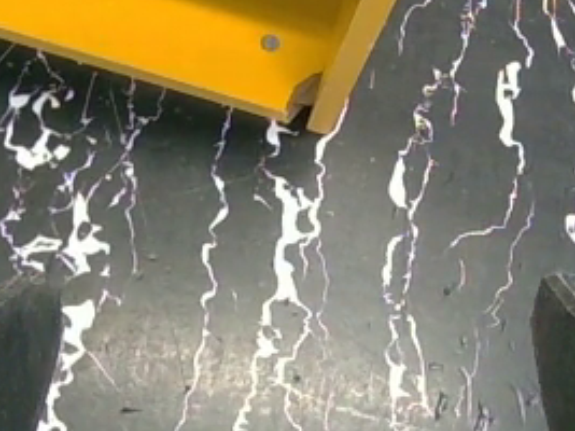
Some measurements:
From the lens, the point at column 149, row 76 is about 43cm away.
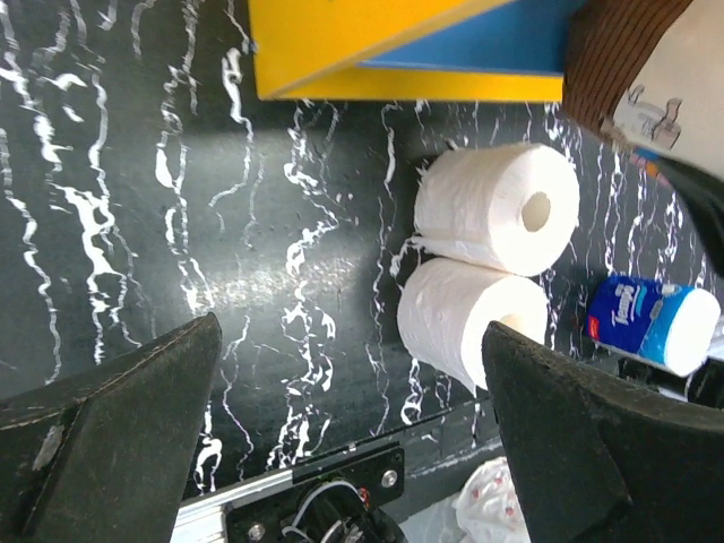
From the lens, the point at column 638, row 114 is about 24cm away.
